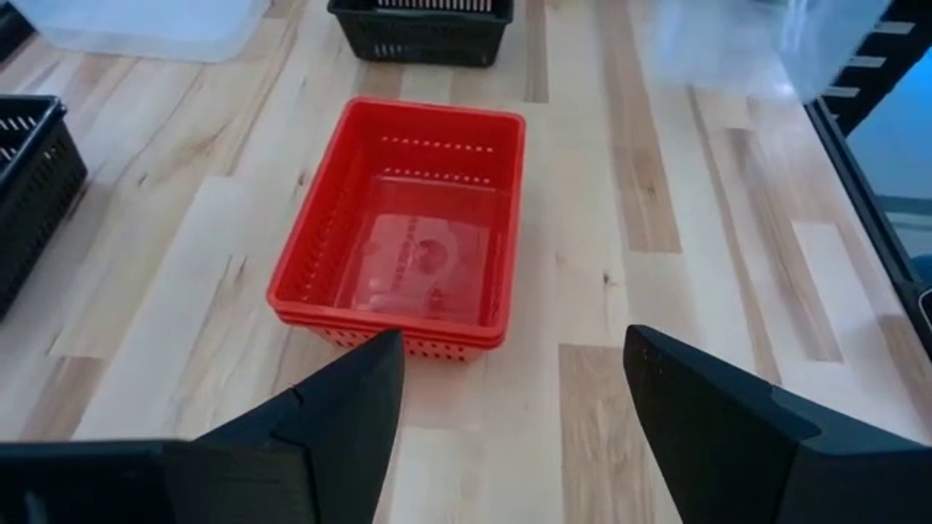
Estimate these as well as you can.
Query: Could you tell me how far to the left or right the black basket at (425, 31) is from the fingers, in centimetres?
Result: Maybe 5.0 cm left.
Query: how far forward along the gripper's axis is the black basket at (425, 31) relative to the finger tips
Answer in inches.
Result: 14.0 in or so.
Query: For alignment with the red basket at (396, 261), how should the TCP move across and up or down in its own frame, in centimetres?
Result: Move 5.9 cm left and 4.8 cm down.
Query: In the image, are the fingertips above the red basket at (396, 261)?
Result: No.
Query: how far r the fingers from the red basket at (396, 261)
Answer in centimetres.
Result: 21.1 cm.
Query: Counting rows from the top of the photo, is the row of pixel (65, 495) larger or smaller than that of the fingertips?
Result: The row number is larger for pixel (65, 495).
